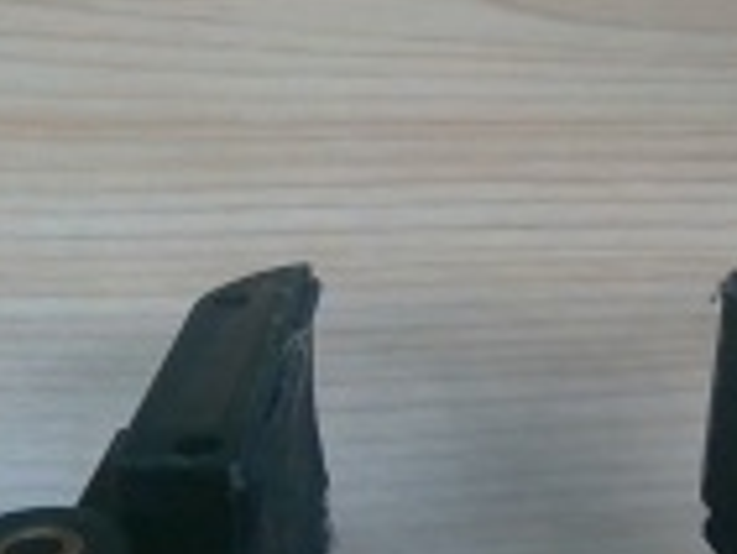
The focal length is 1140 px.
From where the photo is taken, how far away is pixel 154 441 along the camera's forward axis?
7.5cm

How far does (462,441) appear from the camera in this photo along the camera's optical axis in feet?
0.409

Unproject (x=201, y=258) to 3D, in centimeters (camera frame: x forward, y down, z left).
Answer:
(13.7, -0.2, 2.0)

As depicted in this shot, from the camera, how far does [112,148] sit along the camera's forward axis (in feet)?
0.477

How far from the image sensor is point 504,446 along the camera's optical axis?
0.408ft

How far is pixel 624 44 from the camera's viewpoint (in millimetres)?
160

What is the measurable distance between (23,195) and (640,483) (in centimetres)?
8.1

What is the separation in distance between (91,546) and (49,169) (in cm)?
8.2

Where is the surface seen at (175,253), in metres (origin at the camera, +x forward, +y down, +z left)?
(0.137, -0.003, 0.023)

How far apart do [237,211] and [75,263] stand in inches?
0.80

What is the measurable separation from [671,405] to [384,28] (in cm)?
6.6

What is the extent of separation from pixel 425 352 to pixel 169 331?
29 millimetres

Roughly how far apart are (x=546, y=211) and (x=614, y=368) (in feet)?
0.076

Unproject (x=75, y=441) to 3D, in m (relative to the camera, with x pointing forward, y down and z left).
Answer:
(0.123, 0.018, 0.031)

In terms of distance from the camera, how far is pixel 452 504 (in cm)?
12.0

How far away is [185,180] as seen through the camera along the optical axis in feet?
0.469

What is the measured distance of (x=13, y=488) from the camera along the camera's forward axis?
0.120 metres

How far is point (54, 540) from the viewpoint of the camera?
7.2cm
